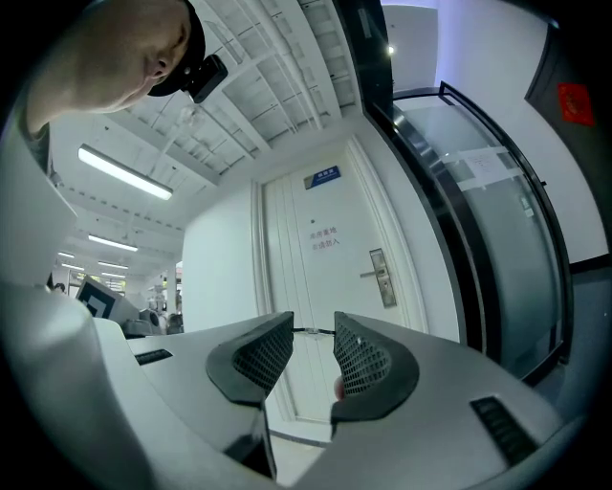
Q1. Could you estimate how far the spot at (297, 350) is from the camera? I need it in m.
A1. 0.79 m

Q2. How far does the spot at (411, 182) lie from the point of view of this shot? I need it in m.
A2. 0.78 m

Q3. From where this photo was taken, how far away is the spot at (196, 275)? I need it in m.
A3. 1.34 m

